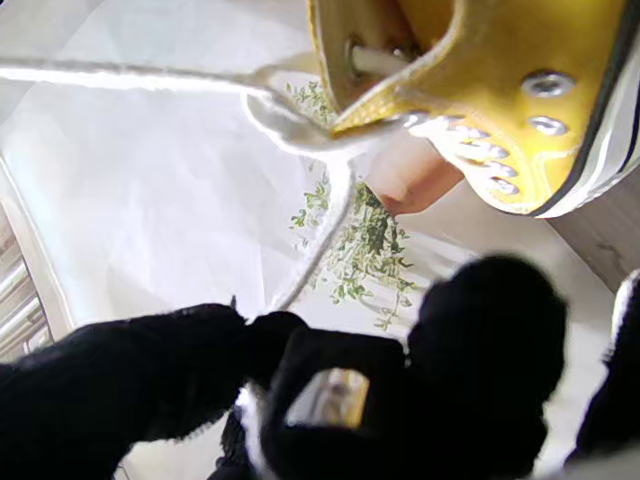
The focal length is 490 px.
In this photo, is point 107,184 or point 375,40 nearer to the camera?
point 375,40

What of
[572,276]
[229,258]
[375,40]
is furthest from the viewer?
[229,258]

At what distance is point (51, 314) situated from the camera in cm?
67.2

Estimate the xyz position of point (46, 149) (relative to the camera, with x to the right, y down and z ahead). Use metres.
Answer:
(-0.392, -0.129, 0.719)

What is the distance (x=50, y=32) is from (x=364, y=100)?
811mm

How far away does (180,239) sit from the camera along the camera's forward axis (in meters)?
0.60

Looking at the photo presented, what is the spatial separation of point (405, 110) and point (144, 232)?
587 millimetres

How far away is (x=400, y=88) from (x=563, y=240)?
389 millimetres

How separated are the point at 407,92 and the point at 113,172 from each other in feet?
2.12

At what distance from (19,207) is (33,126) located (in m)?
0.12

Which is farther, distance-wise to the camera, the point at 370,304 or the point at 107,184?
the point at 107,184

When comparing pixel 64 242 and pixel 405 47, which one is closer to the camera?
pixel 405 47

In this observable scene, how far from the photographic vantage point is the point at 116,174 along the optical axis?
25.94 inches

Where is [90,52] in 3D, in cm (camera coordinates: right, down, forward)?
(-31.8, -25.8, 70.0)

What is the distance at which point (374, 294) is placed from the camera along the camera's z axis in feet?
1.61

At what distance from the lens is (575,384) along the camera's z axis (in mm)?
398

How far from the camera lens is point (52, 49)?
0.73 metres

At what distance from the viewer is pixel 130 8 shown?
0.68m

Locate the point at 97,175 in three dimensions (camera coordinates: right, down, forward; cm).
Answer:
(-29.9, -8.6, 67.2)

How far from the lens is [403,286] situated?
0.48m

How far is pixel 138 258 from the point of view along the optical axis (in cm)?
62.5

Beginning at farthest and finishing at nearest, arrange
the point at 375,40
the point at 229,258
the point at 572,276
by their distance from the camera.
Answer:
1. the point at 229,258
2. the point at 572,276
3. the point at 375,40

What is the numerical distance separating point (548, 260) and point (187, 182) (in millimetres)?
416
